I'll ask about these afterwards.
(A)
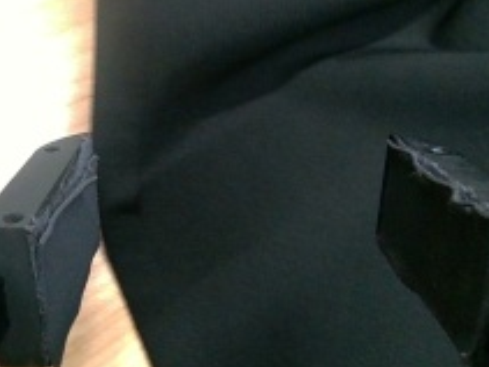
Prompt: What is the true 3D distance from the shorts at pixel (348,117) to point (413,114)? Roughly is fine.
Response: Approximately 28 mm.

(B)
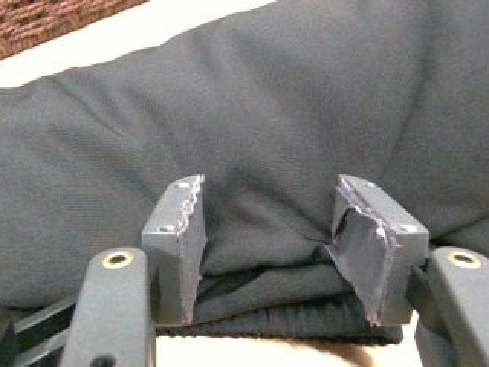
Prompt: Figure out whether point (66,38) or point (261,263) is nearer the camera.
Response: Point (261,263).

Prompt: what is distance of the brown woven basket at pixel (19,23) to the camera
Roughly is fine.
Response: Approximately 272 mm.

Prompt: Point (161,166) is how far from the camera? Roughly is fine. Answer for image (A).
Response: Approximately 148 mm.

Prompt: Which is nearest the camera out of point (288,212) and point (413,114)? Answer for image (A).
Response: Point (288,212).

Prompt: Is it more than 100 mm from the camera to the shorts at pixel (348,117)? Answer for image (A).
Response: Yes.

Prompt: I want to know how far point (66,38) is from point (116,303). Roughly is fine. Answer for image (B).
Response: Approximately 278 mm.

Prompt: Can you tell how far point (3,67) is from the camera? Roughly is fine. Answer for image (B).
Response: Approximately 257 mm.

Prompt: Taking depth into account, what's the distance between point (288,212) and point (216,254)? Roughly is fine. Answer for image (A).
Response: Approximately 27 mm.

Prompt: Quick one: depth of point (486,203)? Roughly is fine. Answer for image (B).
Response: Approximately 114 mm.

